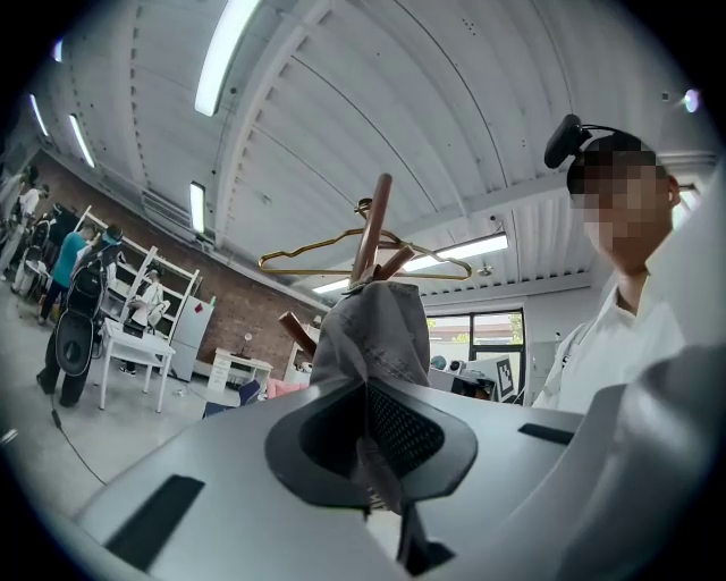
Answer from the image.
Question: I'd like to know which is nearer the camera: pixel (405, 220) or pixel (381, 213).
Answer: Pixel (381, 213).

Question: I'd like to know which is nearer the camera: pixel (322, 237) or pixel (398, 182).
Answer: Pixel (398, 182).

Question: I'd like to know which is nearer the camera: pixel (435, 345) or pixel (349, 168).
Answer: Pixel (349, 168).

Question: Pixel (408, 190) is how far from the camera?
Answer: 1.53 m.

Question: What distance is there between pixel (398, 182) and pixel (349, 168)?
Answer: 0.49 m.

